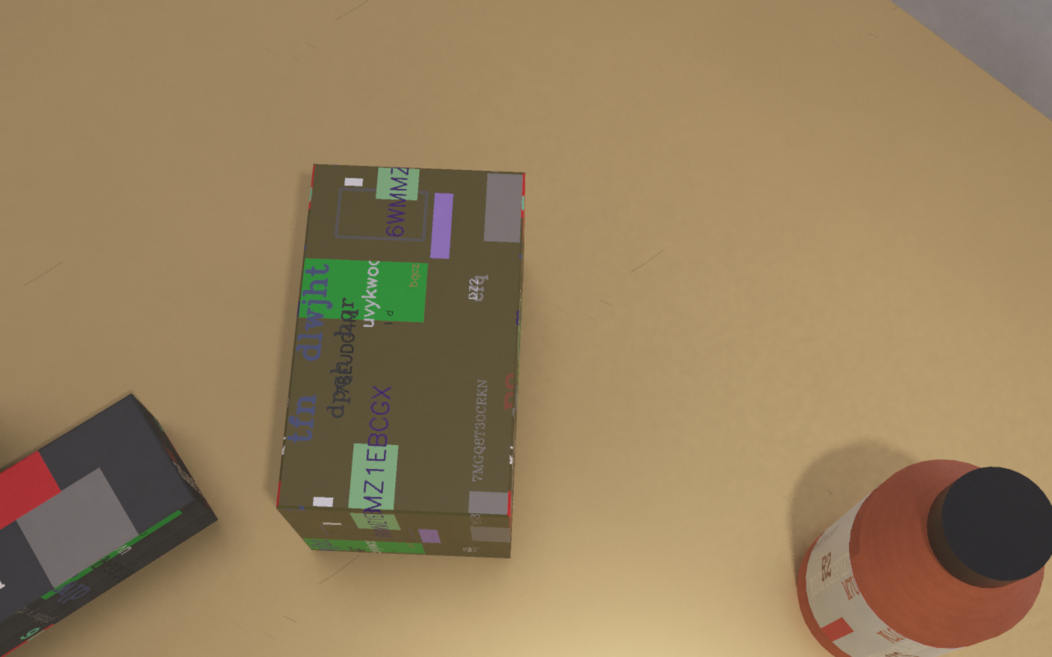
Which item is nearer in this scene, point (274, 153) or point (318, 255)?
point (318, 255)

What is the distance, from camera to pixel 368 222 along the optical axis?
41.8cm

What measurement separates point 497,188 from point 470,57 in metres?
0.121

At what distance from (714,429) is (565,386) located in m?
0.057

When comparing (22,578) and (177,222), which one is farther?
(177,222)

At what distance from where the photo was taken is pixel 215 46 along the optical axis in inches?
20.66

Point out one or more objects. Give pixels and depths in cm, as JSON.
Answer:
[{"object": "box", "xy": [406, 362], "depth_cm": 40.2}]

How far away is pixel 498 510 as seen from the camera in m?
0.386

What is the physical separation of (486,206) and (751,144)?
0.141 meters

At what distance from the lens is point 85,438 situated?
431 millimetres

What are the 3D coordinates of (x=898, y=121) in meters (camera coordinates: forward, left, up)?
(0.515, -0.150, 0.083)

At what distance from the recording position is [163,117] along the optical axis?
0.513 meters

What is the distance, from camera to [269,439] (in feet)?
1.537

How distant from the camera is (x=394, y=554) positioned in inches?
17.89

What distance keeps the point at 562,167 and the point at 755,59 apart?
94mm

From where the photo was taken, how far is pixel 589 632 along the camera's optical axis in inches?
17.55

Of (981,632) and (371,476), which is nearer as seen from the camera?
(981,632)

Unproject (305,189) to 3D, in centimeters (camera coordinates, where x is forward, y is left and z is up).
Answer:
(50.3, 8.7, 5.5)
